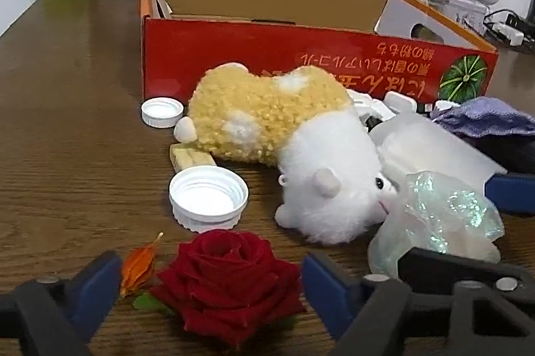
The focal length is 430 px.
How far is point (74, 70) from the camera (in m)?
0.375
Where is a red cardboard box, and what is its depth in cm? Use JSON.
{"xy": [376, 38], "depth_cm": 31.0}
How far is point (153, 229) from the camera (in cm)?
22.1
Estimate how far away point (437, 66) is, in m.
0.333
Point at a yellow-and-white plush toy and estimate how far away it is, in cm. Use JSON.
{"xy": [296, 123], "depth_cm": 23.9}
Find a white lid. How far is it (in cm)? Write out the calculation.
Position in the image: (208, 195)
Edges: (170, 202), (248, 190)
Apparent size = sqrt((248 - 170)^2 + (202 - 190)^2) = 79 px
Actual size: about 4.2 cm
Depth = focal length * actual size / apparent size = 430 * 4.2 / 79 = 22.9 cm
